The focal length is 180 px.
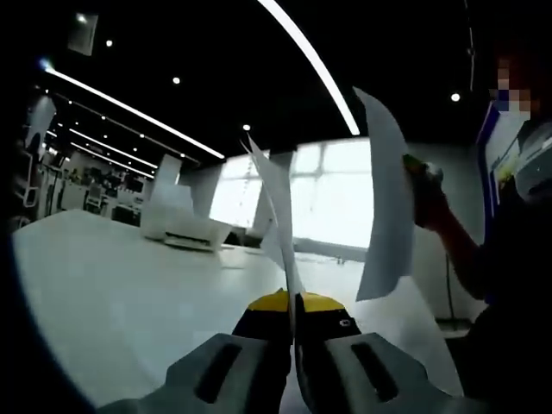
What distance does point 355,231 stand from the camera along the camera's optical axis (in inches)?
96.44

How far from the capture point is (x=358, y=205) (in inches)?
99.90

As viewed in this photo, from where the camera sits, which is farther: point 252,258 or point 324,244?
point 324,244

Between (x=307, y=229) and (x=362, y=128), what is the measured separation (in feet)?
6.667

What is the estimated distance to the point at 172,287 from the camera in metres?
0.246

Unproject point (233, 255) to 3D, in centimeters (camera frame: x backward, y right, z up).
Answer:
(-80.6, -27.6, -22.5)

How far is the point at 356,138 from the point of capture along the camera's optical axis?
9.390ft

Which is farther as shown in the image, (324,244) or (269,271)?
(324,244)

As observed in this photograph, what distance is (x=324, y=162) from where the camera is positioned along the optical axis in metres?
3.072

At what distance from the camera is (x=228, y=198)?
13.910 ft

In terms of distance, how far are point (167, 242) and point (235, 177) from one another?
3976mm

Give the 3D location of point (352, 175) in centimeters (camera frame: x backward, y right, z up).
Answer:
(-272.3, 94.9, 50.8)

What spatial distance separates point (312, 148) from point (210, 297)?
10.966 feet

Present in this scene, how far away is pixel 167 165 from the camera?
15.230 ft

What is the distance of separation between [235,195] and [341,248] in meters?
2.728

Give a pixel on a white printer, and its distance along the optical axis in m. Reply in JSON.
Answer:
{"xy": [186, 226], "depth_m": 0.693}

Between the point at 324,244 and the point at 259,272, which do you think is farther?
the point at 324,244

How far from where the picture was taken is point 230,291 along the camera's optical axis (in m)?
0.331

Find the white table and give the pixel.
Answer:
(112, 293)

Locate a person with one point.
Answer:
[518,259]
